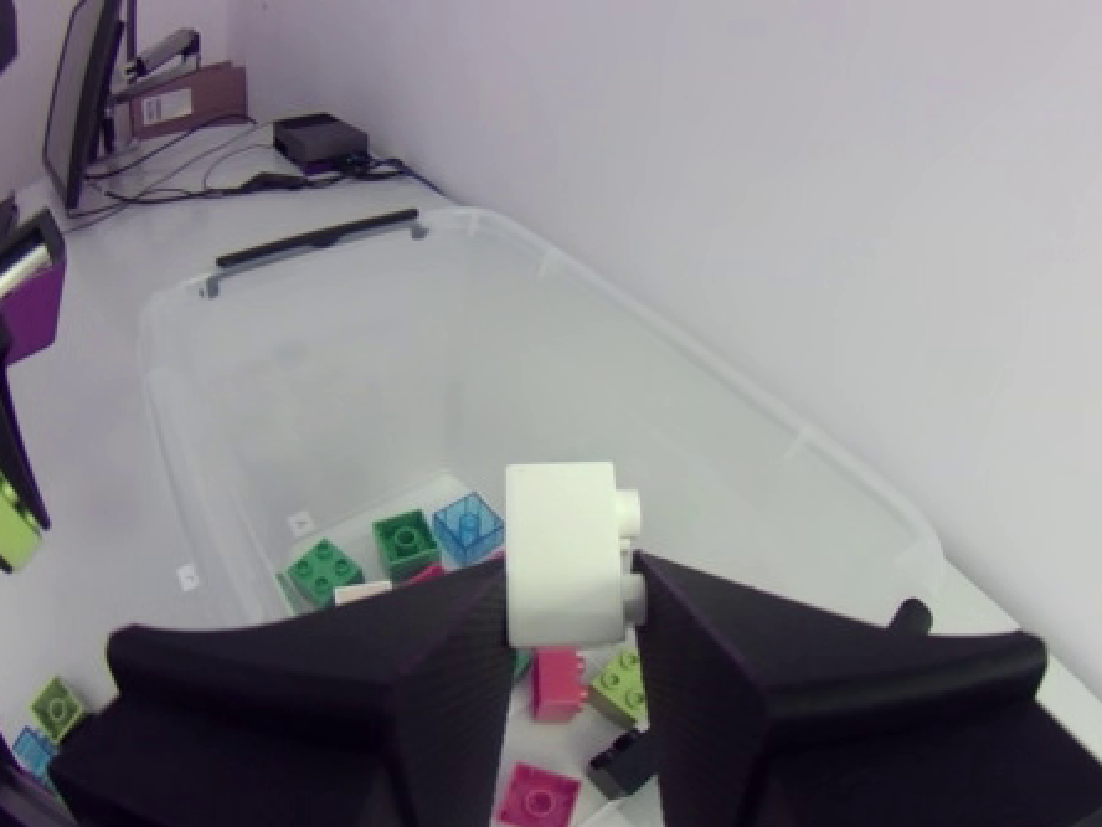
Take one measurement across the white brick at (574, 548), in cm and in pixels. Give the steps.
Physical size ≈ 3.4 cm
Opposite edges: (572, 462), (578, 648)
Apparent size = √((578 − 572)² + (648 − 462)²) = 186 px
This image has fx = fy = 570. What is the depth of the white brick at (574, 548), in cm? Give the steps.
Distance = focal length × physical size ÷ apparent size = 570 × 3.4 ÷ 186 = 10.4 cm
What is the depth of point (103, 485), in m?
0.300
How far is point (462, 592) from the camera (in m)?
0.077
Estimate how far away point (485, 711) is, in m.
0.073
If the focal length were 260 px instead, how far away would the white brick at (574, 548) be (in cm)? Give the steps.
Distance = focal length × physical size ÷ apparent size = 260 × 3.4 ÷ 186 = 4.8 cm
